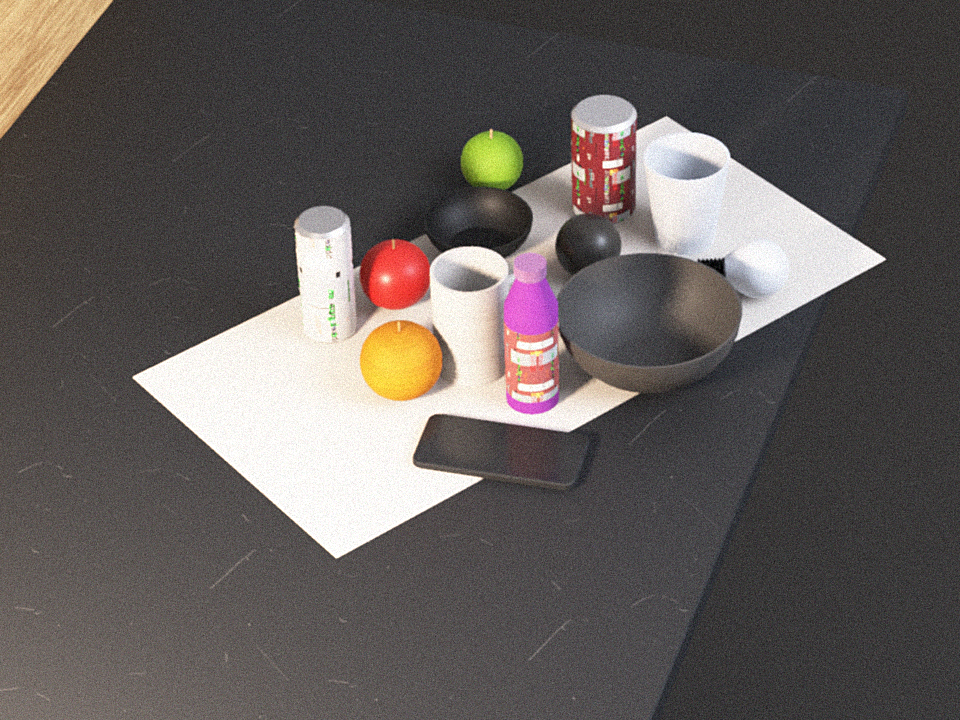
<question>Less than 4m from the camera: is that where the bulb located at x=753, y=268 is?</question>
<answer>yes</answer>
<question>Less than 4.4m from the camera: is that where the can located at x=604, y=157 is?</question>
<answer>yes</answer>
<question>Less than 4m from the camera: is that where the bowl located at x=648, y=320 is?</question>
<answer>yes</answer>
